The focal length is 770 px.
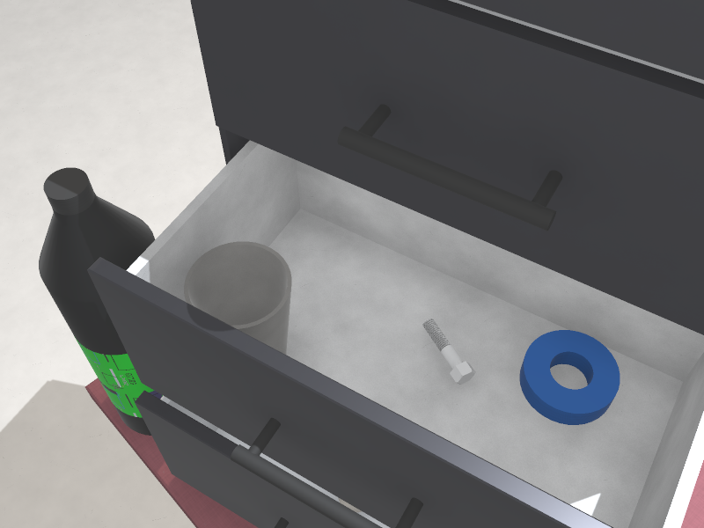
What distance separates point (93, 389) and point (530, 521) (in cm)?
52.0

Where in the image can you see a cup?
(244,289)

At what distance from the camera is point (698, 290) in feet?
1.343

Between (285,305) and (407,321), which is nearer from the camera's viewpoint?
(285,305)

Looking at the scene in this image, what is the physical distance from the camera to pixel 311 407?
1.450 feet

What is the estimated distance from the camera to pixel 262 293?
1.930 ft

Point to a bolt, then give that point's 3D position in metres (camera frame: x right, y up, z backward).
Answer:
(449, 353), at (0.075, -0.069, -0.592)

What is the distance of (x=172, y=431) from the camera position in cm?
60.1

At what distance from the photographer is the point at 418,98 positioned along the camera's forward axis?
1.366 ft

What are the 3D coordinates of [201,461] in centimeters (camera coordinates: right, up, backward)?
(-12.1, -15.9, -61.9)

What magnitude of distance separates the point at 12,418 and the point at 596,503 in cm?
124.7

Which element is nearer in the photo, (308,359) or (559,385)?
(559,385)

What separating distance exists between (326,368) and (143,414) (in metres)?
0.150

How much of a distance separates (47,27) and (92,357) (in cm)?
185.5

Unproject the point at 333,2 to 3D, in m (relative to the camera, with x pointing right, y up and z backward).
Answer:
(-0.010, 0.136, -0.400)

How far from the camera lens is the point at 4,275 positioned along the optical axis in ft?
5.483

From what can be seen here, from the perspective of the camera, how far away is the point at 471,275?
63.4 centimetres

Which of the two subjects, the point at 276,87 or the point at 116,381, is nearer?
the point at 276,87

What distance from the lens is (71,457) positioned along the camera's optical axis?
1.418 metres
